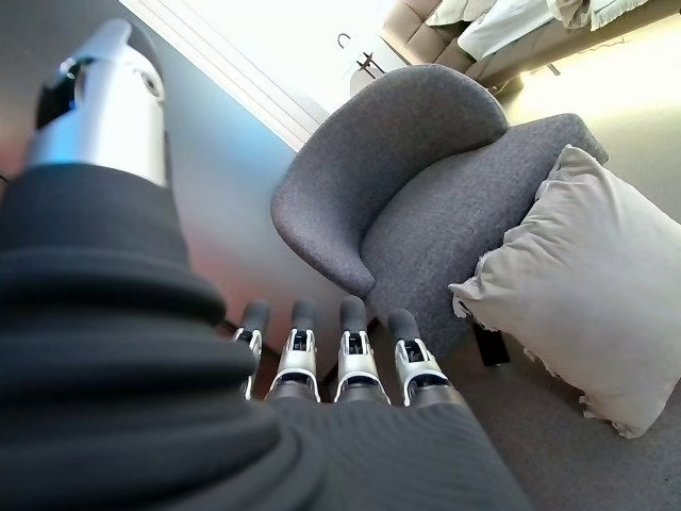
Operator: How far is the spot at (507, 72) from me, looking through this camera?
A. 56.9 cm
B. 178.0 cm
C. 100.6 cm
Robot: B
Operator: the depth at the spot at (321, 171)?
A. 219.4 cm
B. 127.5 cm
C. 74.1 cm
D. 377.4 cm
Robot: B
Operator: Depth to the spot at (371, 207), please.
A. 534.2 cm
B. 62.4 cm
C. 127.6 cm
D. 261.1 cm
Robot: C
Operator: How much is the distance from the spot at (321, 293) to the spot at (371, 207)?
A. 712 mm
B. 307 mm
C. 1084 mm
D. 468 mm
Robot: D
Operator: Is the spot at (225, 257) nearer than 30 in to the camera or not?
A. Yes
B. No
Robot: B
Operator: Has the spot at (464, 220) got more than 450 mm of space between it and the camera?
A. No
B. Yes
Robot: B
